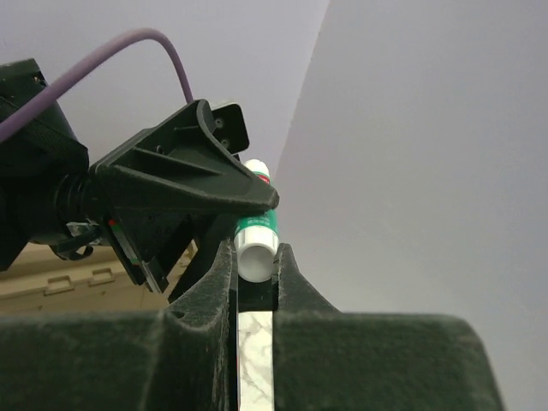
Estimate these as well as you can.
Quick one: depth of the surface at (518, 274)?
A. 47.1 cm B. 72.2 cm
A
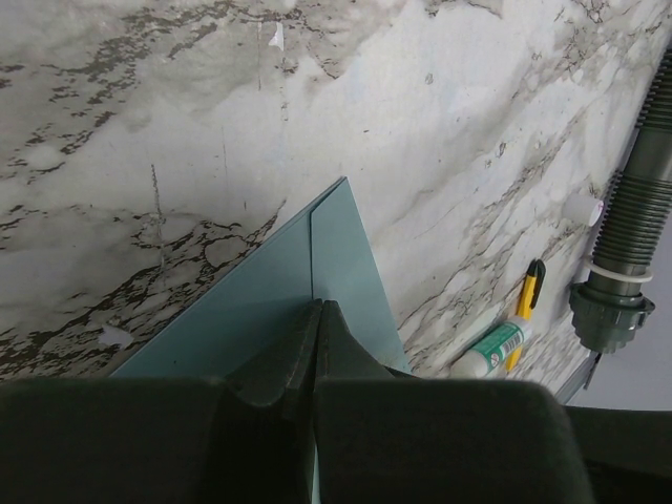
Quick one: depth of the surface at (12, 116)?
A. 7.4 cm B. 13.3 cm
A
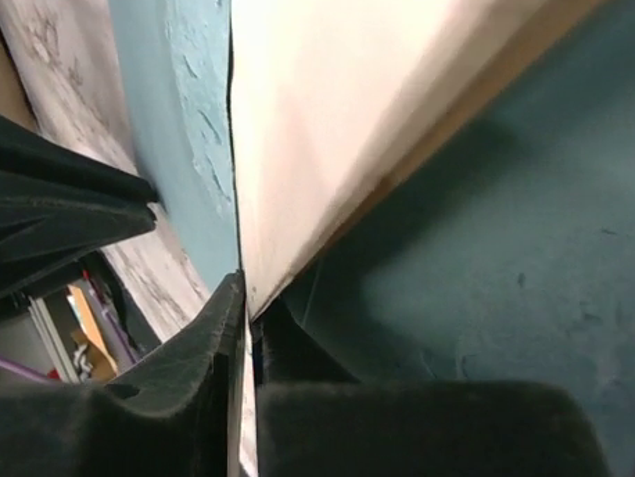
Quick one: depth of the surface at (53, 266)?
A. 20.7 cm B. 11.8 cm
A
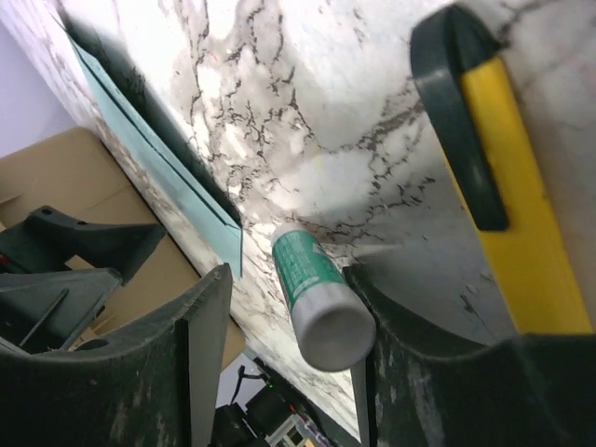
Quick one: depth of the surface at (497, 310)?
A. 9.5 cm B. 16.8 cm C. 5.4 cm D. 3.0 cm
A
